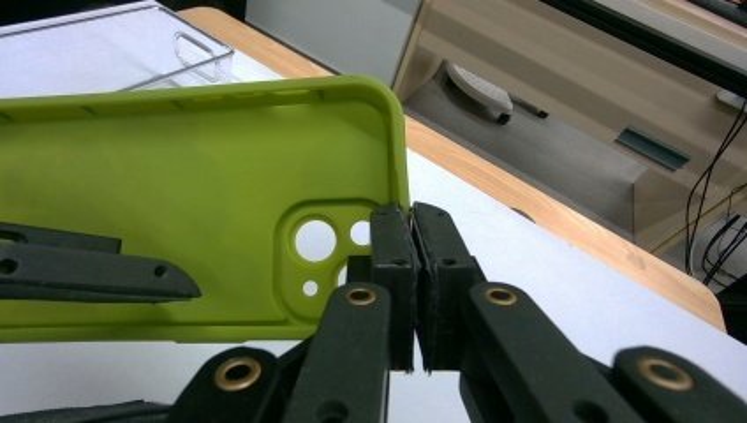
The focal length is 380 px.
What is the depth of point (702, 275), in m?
1.40
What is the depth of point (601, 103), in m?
1.26
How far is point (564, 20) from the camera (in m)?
1.18
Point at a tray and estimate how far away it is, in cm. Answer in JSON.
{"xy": [236, 175], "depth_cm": 10.5}
